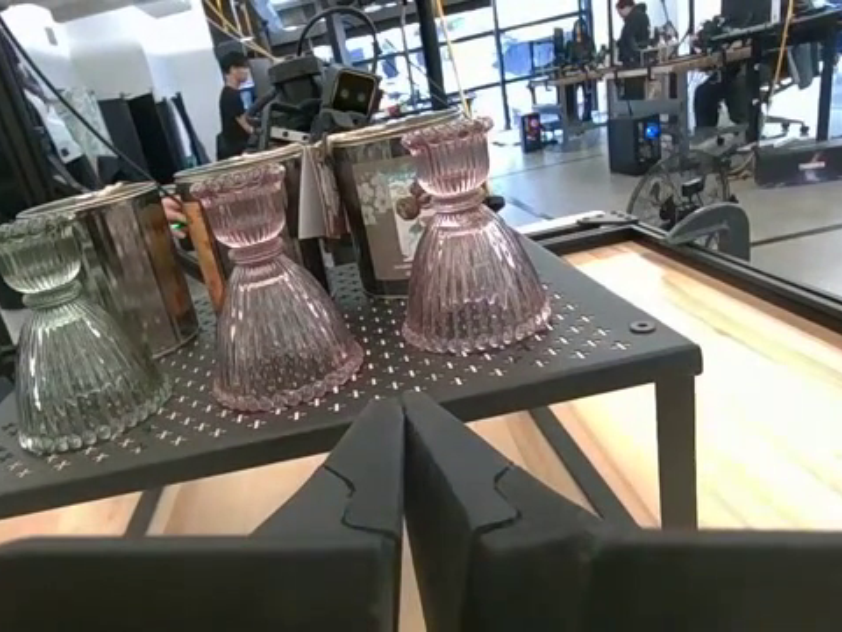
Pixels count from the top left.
Q1. What's the z-distance of the pink holders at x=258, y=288 from the camera? In millimetres, please.
A1. ~238 millimeters

Q2. For alignment with the pink holders, is a left correction of the hand required? Write 1 for yes and 0 for no.
A2. 1

